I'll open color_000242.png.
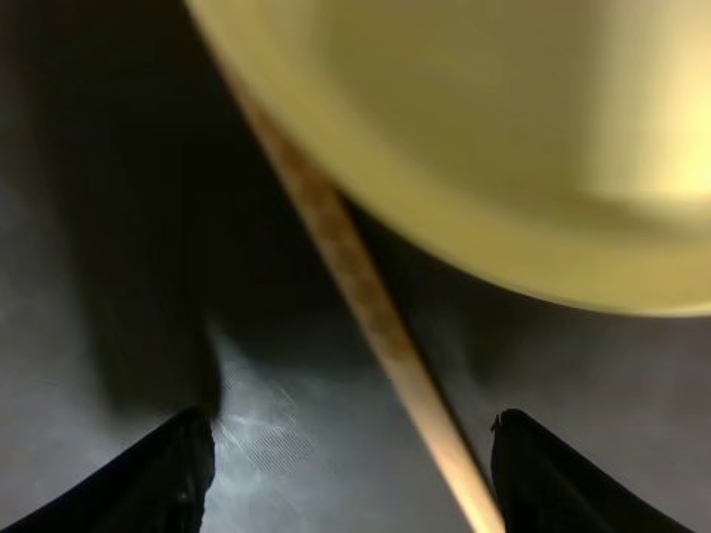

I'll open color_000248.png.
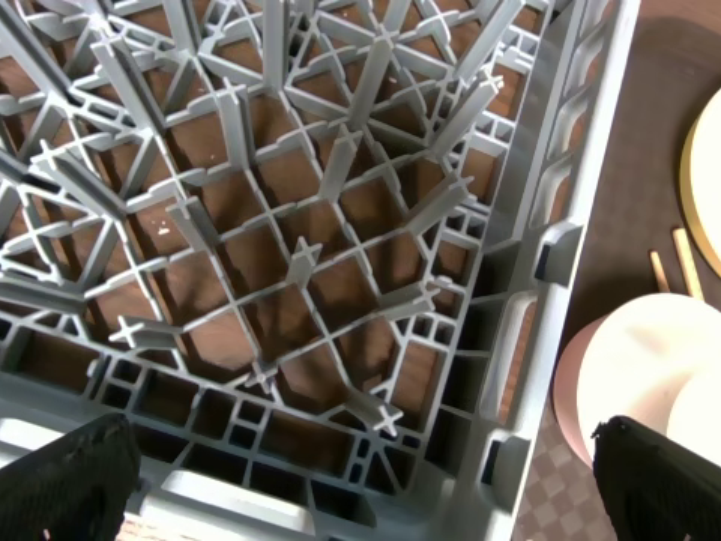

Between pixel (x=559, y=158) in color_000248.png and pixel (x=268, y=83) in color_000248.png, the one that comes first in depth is pixel (x=559, y=158) in color_000248.png.
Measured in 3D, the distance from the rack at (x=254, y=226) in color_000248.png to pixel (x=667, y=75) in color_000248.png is 0.320 m.
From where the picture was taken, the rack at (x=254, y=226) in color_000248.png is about 0.285 m away.
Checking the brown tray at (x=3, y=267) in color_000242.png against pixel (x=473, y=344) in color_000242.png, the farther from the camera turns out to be pixel (x=473, y=344) in color_000242.png.
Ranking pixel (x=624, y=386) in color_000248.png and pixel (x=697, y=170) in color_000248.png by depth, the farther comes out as pixel (x=697, y=170) in color_000248.png.
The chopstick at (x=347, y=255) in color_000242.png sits 0.094 m from the camera.
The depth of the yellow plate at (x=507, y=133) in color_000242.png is 0.094 m.
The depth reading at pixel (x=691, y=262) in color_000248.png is 0.329 m.
